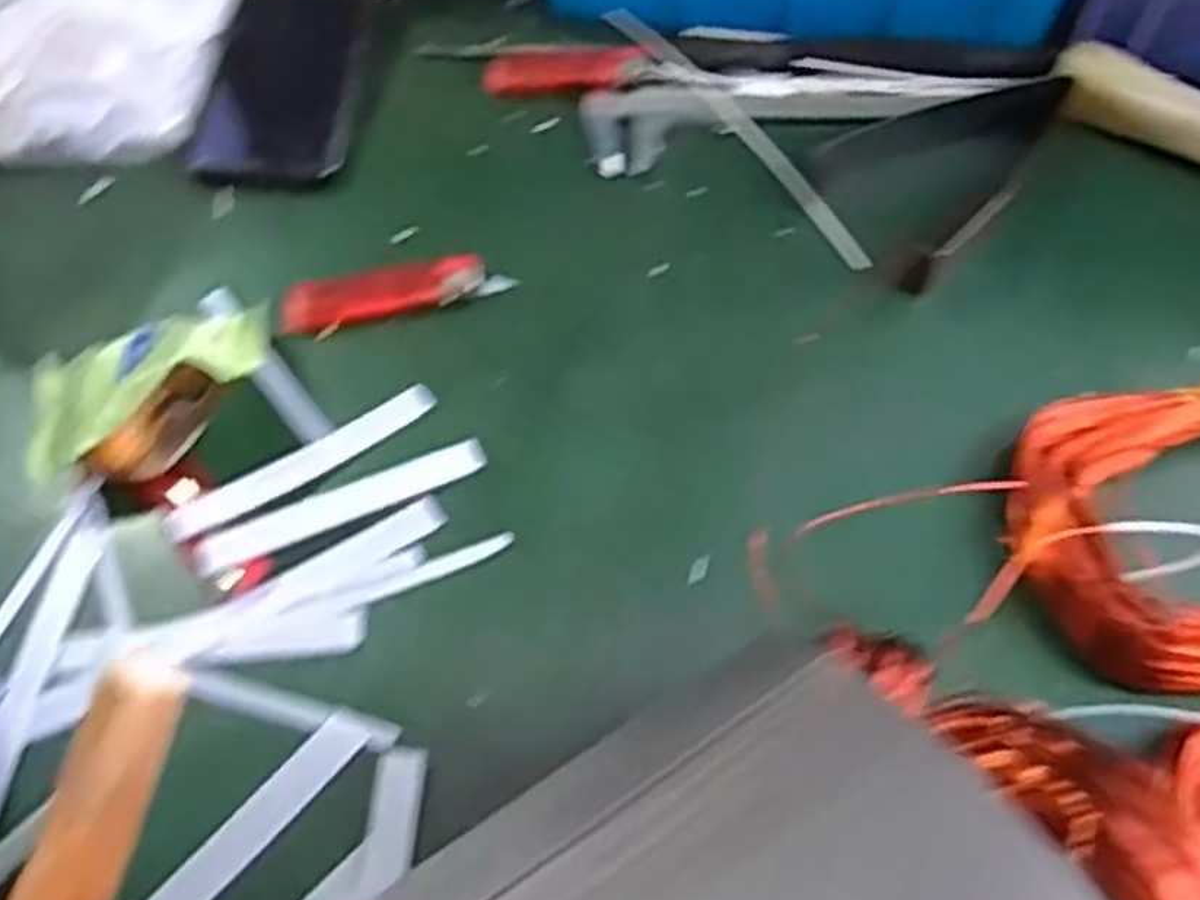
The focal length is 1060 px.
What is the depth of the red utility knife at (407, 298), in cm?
47.9
